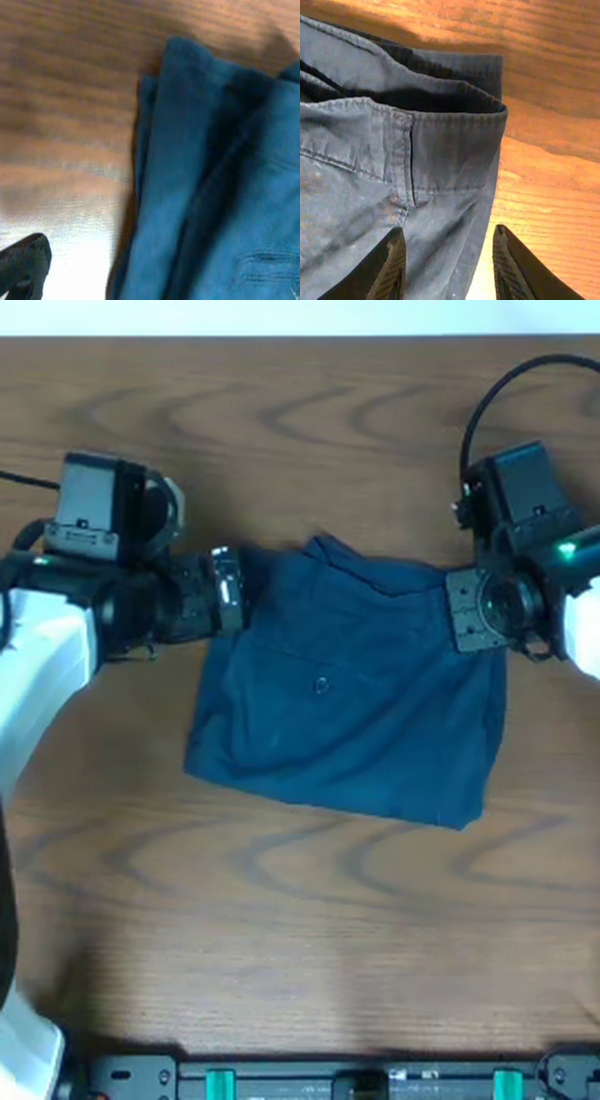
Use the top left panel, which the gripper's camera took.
What is the depth value of the stacked blue folds at (267, 167) in inches?
=> Around 7 inches.
In order to align with the stacked blue folds at (267, 167), should the arm translate left or right?
=> Right, I think.
